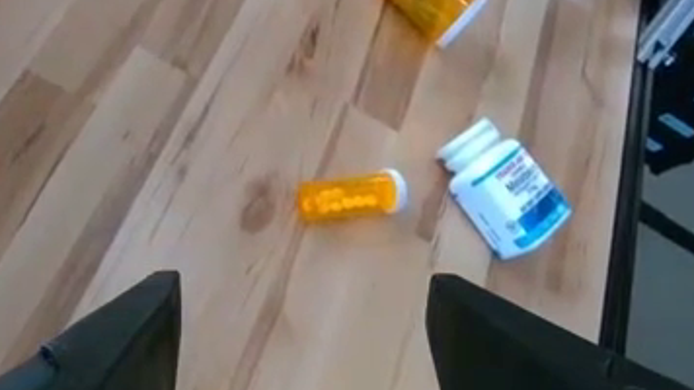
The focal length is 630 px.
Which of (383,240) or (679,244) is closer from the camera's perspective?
(383,240)

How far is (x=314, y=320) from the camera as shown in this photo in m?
0.359

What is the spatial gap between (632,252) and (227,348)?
0.321 metres

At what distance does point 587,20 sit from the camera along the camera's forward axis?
57.3 cm

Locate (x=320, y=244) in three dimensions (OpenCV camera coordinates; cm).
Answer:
(-1.7, 2.9, 37.7)

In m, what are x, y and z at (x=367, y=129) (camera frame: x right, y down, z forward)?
(0.012, -0.043, 0.423)

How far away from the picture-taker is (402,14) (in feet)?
1.556

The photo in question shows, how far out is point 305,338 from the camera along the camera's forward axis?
35.3 cm

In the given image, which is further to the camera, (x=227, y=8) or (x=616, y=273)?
(x=616, y=273)

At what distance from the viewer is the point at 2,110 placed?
31.5 cm

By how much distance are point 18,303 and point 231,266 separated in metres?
0.112

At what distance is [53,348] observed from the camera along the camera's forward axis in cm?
7.1

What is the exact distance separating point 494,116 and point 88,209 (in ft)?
0.977

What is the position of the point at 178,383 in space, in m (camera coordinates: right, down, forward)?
(-0.086, 0.096, 0.313)

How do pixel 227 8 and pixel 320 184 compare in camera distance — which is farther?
pixel 227 8

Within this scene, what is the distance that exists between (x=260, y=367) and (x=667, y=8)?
0.479 m

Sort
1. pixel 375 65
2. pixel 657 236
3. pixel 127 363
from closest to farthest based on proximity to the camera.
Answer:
pixel 127 363, pixel 375 65, pixel 657 236

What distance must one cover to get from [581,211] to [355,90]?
19.2cm

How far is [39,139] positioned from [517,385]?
306 millimetres

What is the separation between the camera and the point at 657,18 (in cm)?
59.1

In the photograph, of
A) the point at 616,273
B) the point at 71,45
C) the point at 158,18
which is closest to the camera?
the point at 71,45

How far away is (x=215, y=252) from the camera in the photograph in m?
0.345

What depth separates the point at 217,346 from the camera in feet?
1.078
